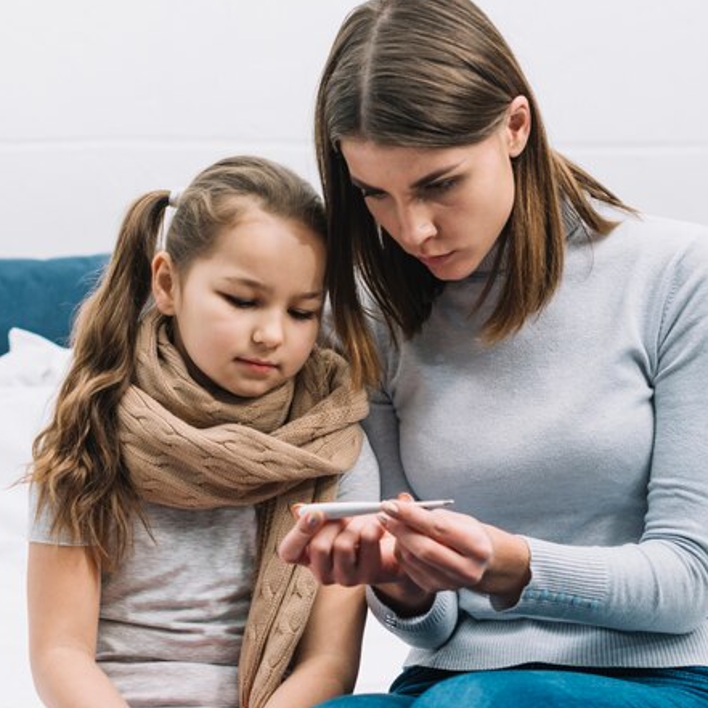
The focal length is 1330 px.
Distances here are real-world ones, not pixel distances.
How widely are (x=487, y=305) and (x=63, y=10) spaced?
128 centimetres

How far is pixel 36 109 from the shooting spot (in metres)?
2.34

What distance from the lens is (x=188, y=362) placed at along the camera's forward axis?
1.37 metres

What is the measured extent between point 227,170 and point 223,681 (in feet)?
1.69

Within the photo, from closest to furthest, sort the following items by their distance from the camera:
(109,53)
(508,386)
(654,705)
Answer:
1. (654,705)
2. (508,386)
3. (109,53)

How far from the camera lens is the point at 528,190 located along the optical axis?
4.32 feet

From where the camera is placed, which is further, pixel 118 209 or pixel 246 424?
pixel 118 209

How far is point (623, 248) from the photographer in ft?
4.39

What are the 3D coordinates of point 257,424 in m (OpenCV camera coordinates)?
(-0.10, 0.07, 1.32)

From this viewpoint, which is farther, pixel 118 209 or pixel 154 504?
pixel 118 209

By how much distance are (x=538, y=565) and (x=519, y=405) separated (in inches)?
8.3

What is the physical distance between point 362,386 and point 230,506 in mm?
182

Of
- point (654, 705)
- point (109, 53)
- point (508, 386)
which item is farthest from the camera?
point (109, 53)

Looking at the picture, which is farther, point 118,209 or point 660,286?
point 118,209

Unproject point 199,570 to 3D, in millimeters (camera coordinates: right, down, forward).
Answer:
(-156, 219, 1337)

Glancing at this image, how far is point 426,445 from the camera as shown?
135 centimetres

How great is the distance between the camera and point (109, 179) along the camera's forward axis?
2361 millimetres

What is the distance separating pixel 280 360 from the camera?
4.29 ft

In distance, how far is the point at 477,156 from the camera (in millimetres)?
1241

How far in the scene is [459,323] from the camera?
4.50 ft

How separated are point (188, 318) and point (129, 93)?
113 centimetres

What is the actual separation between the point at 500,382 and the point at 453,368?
0.06 meters

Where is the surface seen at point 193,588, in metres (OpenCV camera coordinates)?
(-0.16, 0.23, 1.33)
